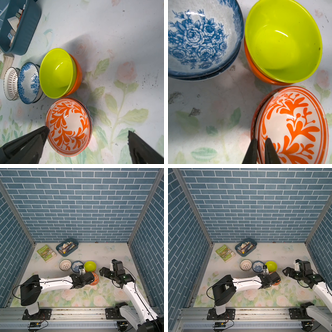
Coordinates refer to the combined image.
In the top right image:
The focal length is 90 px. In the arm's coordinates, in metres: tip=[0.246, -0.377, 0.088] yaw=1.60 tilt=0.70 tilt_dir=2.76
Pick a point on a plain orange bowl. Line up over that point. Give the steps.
Plain orange bowl: at (256, 71)
Going straight down, the gripper lands at: (260, 138)
Offset right in the image ≈ 0.000 m
Offset up in the image ≈ 0.075 m
Image right, in the arm's axes = (cos(yaw), sin(yaw)) = (cos(1.60), sin(1.60)) = (-0.029, 1.000)
Image up, in the arm's axes = (-sin(yaw), cos(yaw)) = (-1.000, -0.029)
Move = offset right × image right + offset up × image up = 0.000 × (-0.029, 1.000) + 0.075 × (-1.000, -0.029) = (-0.075, -0.002) m
New position = tip + move = (0.246, -0.377) + (-0.075, -0.002) = (0.171, -0.379) m
Length of the move = √((-0.075)² + (-0.002)²) = 0.075 m
Lined up to begin with (within 0.02 m)? 0.075 ≥ 0.02, so no
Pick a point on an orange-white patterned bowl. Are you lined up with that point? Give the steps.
Orange-white patterned bowl: at (293, 125)
Going straight down, the gripper lands at: (260, 138)
Offset right in the image ≈ 0.069 m
Offset up in the image ≈ 0.001 m
Image right, in the arm's axes = (cos(yaw), sin(yaw)) = (cos(1.60), sin(1.60)) = (-0.029, 1.000)
Image up, in the arm's axes = (-sin(yaw), cos(yaw)) = (-1.000, -0.029)
Move = offset right × image right + offset up × image up = 0.069 × (-0.029, 1.000) + 0.001 × (-1.000, -0.029) = (-0.003, 0.069) m
New position = tip + move = (0.246, -0.377) + (-0.003, 0.069) = (0.243, -0.308) m
Length of the move = √((-0.003)² + 0.069²) = 0.069 m
Lined up (within 0.02 m)? 0.069 ≥ 0.02, so no
